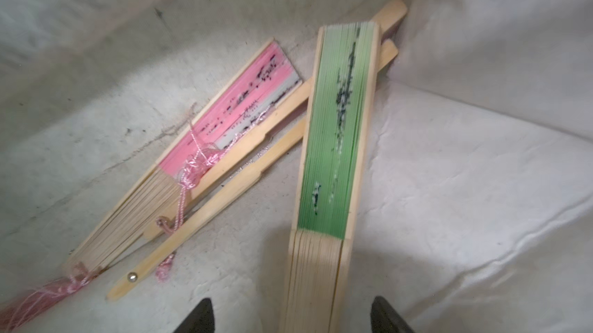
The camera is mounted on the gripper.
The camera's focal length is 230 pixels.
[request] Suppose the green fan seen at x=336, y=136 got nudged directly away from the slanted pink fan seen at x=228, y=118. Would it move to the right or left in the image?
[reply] right
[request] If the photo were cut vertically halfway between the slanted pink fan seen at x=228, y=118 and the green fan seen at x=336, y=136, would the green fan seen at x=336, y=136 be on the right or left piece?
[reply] right
